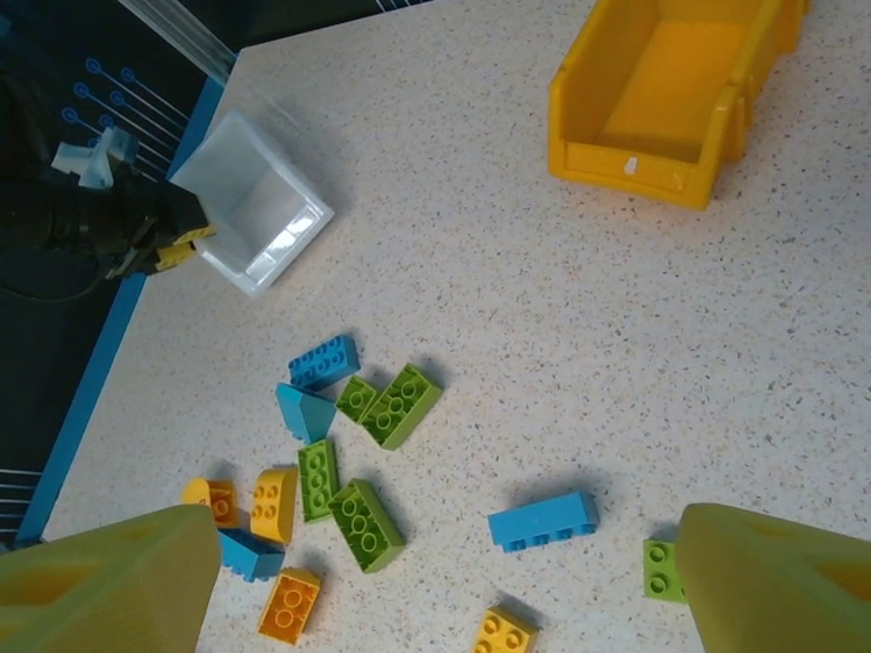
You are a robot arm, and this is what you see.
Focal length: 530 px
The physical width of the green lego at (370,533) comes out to 3.8 cm.
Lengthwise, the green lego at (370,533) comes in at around 6.6 cm.
